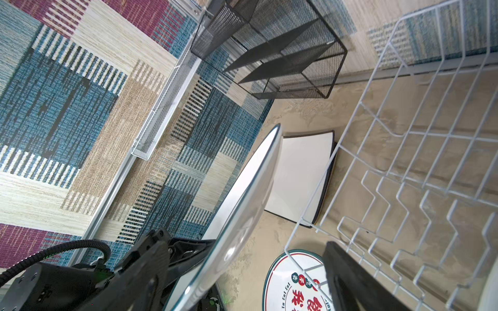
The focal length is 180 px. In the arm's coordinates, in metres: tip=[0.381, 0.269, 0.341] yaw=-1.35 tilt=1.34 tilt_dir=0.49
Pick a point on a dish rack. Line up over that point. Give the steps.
Dish rack: at (408, 216)
Spot straight below the gripper: (408, 296)
Offset right in the image ~ 0.049 m
Offset up in the image ~ 0.097 m
Image right, in the arm's axes = (cos(yaw), sin(yaw)) = (cos(-1.35), sin(-1.35)) = (0.219, -0.976)
Image up, in the arm's axes = (-sin(yaw), cos(yaw)) = (0.976, 0.219)
Move = offset right * image right + offset up * image up = 0.049 * (0.219, -0.976) + 0.097 * (0.976, 0.219) = (0.105, -0.027) m
Target = tip + move = (0.381, 0.269) + (0.105, -0.027) = (0.486, 0.242) m
Distance to move = sqrt(0.105**2 + (-0.027)**2) = 0.108 m
Already lined up (within 0.02 m)? 0.108 >= 0.02, so no
